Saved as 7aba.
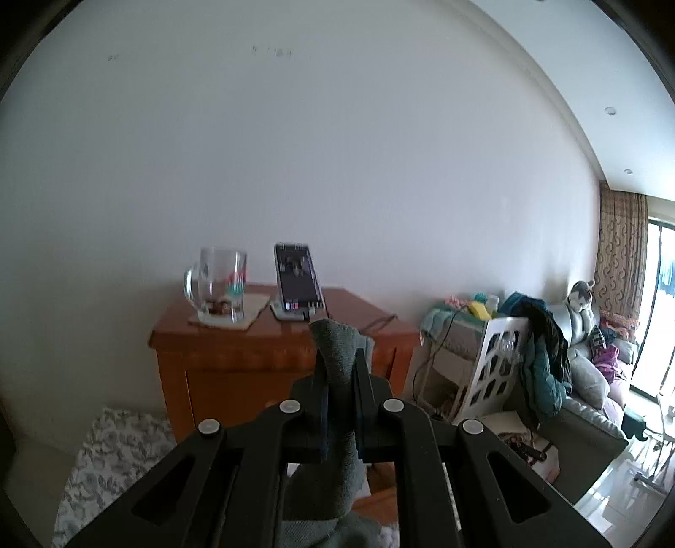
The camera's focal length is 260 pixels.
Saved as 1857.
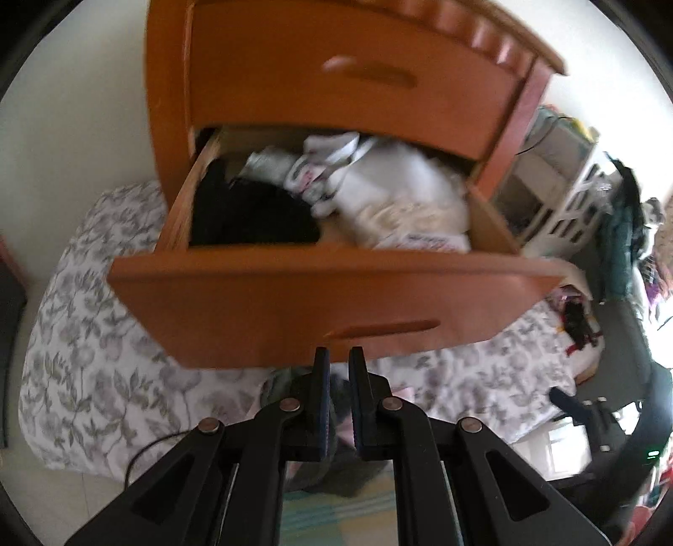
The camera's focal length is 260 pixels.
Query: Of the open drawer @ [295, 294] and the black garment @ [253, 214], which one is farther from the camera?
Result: black garment
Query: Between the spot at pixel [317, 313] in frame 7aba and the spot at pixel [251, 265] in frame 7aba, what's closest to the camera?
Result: spot at pixel [317, 313] in frame 7aba
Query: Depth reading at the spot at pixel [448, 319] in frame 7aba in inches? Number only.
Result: 34.0
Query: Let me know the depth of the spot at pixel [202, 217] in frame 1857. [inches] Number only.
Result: 8.2
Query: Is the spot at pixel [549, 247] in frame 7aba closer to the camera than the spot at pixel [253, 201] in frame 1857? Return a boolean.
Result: false
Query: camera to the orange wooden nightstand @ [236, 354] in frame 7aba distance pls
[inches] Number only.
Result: 14.7
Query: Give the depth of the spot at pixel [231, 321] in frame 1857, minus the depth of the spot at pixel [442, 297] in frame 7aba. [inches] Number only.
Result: -33.3
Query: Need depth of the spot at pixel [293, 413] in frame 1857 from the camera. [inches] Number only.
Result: 2.9
